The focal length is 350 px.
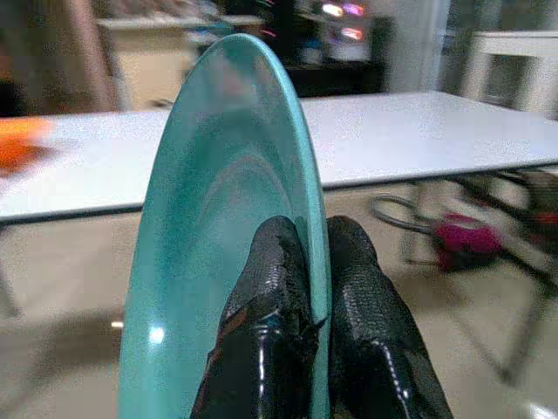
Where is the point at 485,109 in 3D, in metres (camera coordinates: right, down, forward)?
(0.538, -0.252, 0.912)

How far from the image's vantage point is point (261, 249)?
7.7cm

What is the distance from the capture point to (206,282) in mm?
185

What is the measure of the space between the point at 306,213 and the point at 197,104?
11.3 centimetres

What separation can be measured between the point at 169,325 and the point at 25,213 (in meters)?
0.373

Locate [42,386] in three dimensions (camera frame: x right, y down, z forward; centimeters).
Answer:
(-62.0, 47.2, 92.7)

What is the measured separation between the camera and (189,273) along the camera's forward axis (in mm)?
201

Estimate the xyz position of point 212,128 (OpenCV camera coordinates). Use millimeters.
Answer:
(-31, -36, 165)

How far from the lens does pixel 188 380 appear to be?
0.181m

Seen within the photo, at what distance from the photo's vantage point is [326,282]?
0.066 m

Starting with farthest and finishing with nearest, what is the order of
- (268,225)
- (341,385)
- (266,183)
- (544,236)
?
(544,236), (266,183), (268,225), (341,385)

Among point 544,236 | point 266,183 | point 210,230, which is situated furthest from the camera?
point 544,236

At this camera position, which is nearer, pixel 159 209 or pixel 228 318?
pixel 228 318

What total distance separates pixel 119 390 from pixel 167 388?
2.9 cm

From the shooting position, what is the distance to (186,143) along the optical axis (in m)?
0.186

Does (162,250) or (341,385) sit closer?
(341,385)

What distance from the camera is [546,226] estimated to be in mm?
831

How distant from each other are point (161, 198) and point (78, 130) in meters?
0.793

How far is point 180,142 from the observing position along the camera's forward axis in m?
0.188

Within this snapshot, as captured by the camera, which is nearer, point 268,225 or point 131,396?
point 268,225

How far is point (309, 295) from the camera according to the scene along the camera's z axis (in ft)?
0.219

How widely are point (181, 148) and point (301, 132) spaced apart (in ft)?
0.409

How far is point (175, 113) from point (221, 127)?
0.042 m
